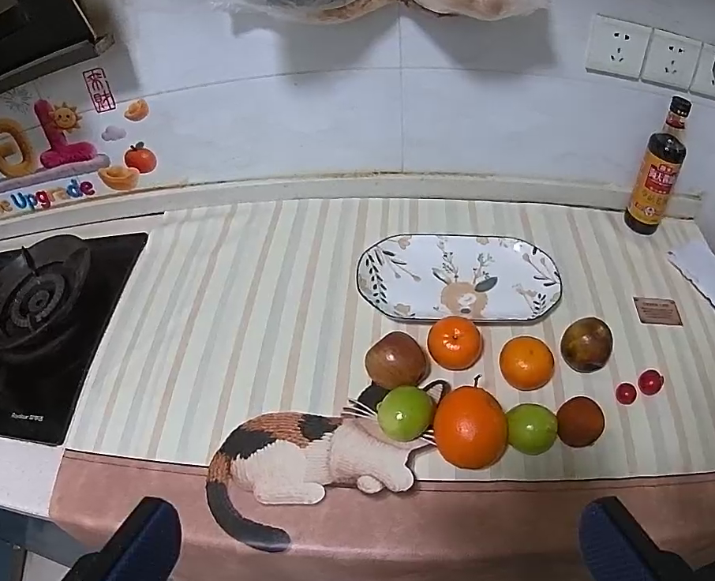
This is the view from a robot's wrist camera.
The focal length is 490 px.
The empty oval patterned plate near (x=458, y=279) is at a depth of 65.2 cm.
Between the dark round fruit near (x=580, y=421) and the spot at (x=182, y=230), the more distant from the lens is the spot at (x=182, y=230).
Looking through the camera, the gas stove near (x=8, y=335) is about 63.6 cm away.
The distance between the lens and the spot at (x=368, y=211) is 77.2 cm.
The range from the camera to the spot at (x=1, y=106) is 64.8 cm.
From where the picture was taken, the spot at (x=288, y=241) is about 74.1 cm away.
The spot at (x=466, y=571) has a depth from the camera of 43.7 cm.
